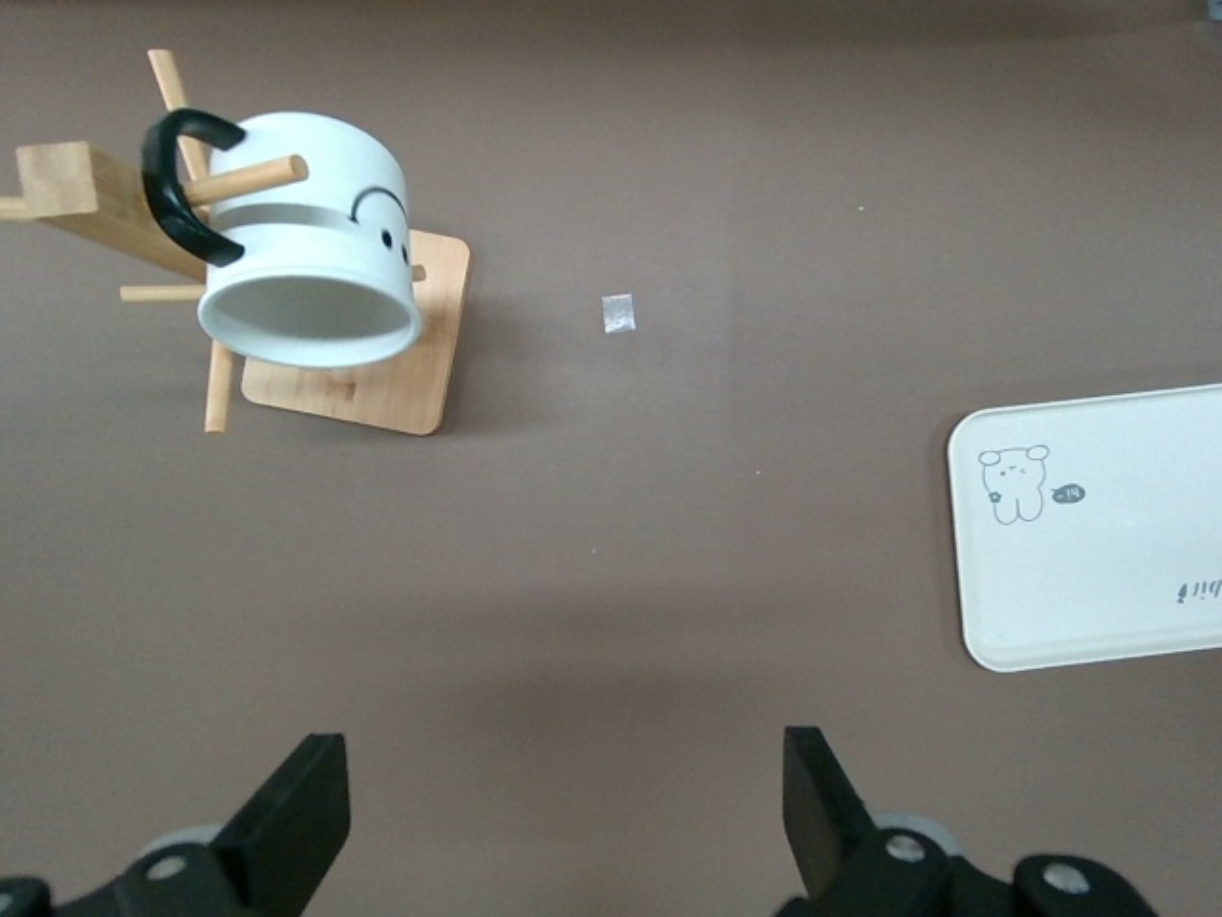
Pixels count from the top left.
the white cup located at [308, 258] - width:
9 cm
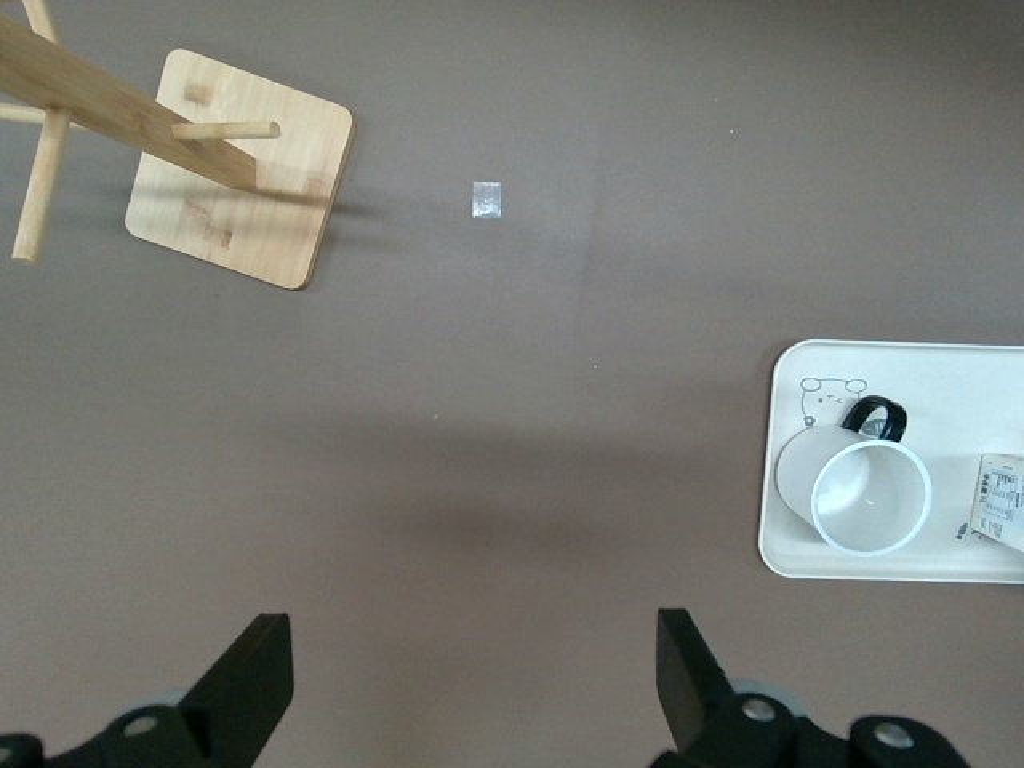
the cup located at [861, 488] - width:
10 cm
